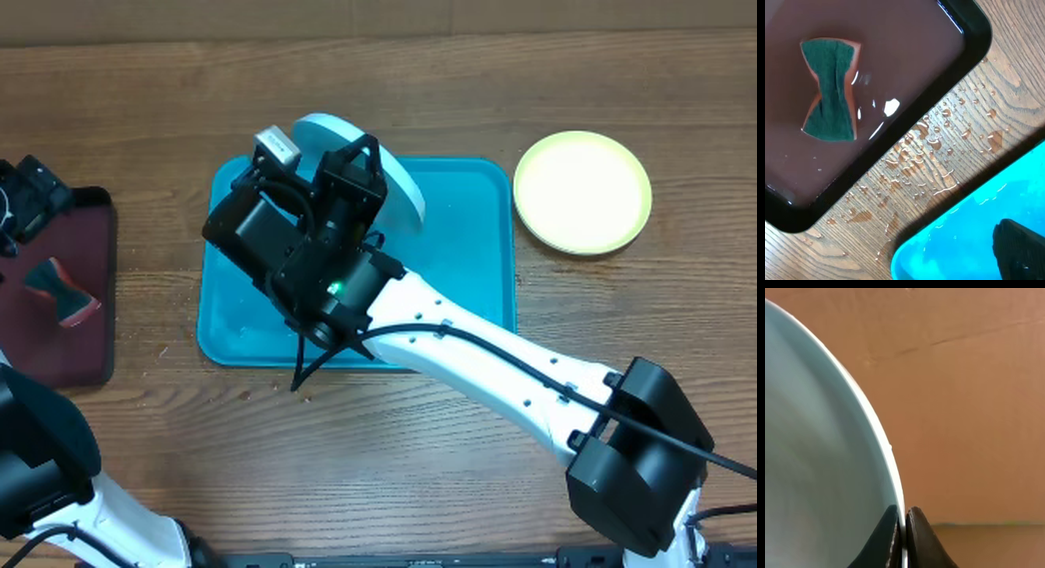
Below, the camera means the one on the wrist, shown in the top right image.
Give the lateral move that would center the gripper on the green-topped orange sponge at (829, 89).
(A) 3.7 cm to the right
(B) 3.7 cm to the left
(B) 3.7 cm to the left

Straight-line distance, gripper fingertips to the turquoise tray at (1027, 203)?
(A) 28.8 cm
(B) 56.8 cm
(A) 28.8 cm

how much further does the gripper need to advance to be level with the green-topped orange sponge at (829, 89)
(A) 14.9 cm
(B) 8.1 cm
(A) 14.9 cm

